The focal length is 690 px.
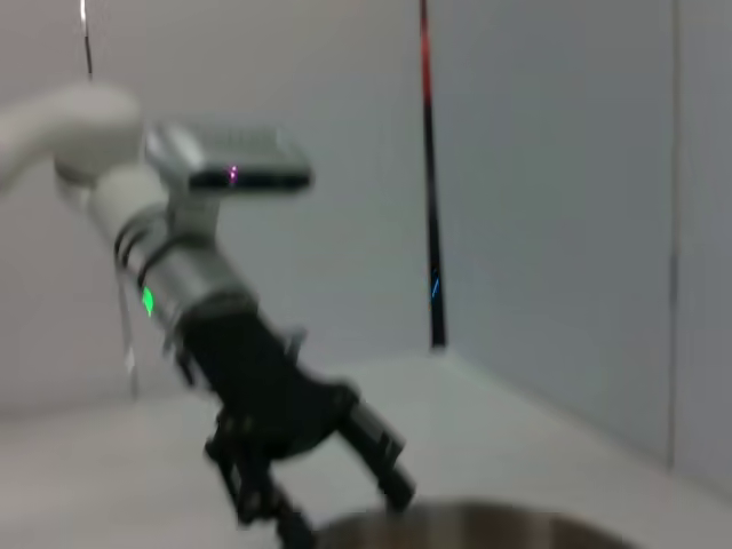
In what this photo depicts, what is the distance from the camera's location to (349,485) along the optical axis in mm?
654

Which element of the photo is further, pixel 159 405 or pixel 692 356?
pixel 159 405

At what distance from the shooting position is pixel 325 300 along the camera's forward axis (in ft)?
3.025

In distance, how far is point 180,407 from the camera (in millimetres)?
865

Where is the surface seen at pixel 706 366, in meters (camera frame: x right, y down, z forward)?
(0.271, 0.074, 0.570)

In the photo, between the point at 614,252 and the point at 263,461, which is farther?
the point at 614,252

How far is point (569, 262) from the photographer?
70.8 centimetres

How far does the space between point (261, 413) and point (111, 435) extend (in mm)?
505

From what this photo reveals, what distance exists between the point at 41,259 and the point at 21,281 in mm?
34

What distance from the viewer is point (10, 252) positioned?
0.779 m

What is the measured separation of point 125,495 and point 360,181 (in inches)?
18.66

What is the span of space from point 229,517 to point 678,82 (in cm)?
51.5

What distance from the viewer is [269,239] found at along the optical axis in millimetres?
879

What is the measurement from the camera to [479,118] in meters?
0.819

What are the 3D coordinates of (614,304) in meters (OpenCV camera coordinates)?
(0.227, 0.027, 0.656)

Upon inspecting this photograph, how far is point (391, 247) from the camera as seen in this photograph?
0.947 metres

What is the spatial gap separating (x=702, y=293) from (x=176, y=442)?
21.59 inches

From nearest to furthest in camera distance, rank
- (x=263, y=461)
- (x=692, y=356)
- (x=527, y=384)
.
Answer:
(x=263, y=461) → (x=692, y=356) → (x=527, y=384)

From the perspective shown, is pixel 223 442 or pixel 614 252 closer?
pixel 223 442

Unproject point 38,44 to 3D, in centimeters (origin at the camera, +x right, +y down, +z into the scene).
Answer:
(-36.2, -25.1, 75.4)

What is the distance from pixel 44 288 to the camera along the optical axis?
79.8 cm

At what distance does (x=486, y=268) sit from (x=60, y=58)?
1.769ft

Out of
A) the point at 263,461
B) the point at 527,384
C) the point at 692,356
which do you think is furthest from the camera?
the point at 527,384
